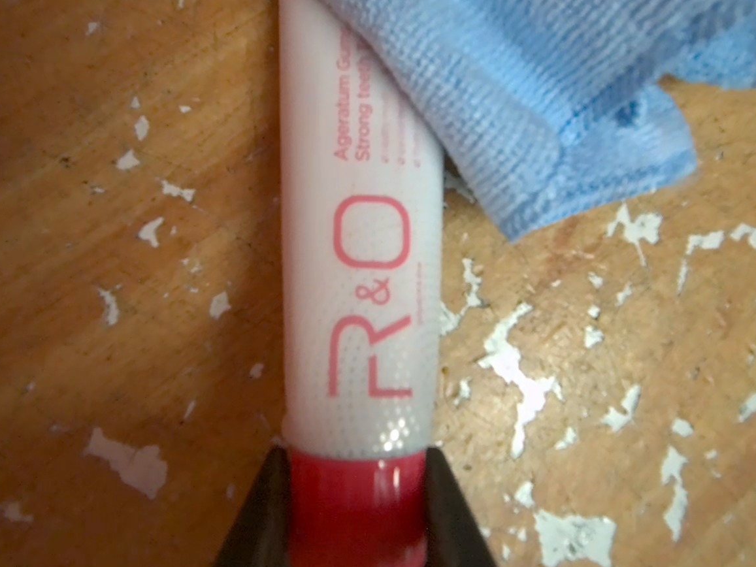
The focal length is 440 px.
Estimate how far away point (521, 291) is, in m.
0.116
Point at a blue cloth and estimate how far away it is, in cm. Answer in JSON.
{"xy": [567, 27], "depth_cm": 8.8}
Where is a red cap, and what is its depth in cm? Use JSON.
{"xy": [355, 522], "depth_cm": 7.8}
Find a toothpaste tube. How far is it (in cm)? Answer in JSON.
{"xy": [357, 285], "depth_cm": 8.4}
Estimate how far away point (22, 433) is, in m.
0.096
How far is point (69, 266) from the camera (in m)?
0.100
